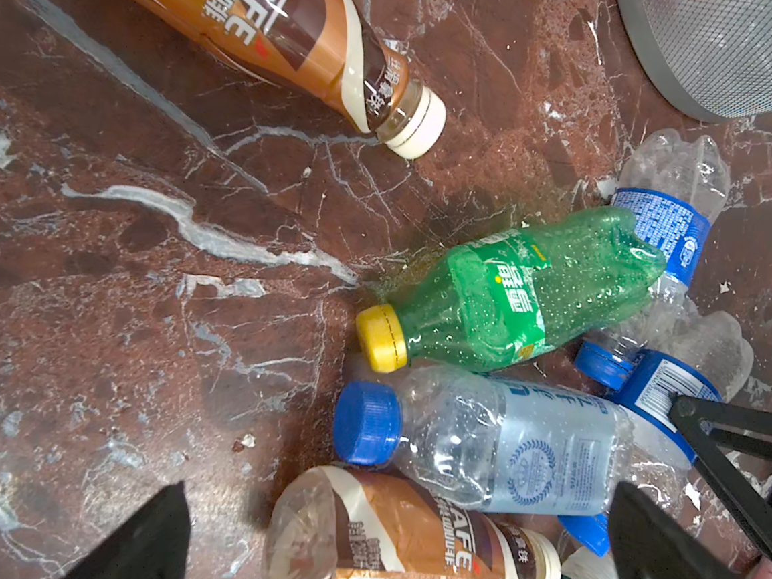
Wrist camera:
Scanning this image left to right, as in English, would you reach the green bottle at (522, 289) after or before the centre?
after

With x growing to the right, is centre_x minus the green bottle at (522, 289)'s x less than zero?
yes

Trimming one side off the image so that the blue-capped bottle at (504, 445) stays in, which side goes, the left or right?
left

